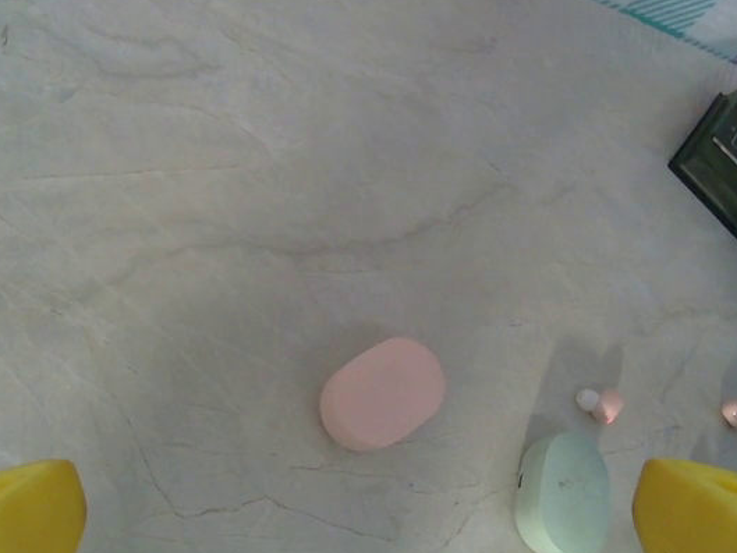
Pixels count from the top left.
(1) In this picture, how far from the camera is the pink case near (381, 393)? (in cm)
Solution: 24 cm
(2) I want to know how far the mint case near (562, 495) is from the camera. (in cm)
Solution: 25 cm
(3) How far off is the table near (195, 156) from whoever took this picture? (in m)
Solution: 0.28 m
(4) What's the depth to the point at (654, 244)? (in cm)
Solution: 41 cm
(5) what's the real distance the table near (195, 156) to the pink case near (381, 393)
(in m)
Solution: 0.15 m
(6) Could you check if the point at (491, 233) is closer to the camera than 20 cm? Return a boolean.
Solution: false
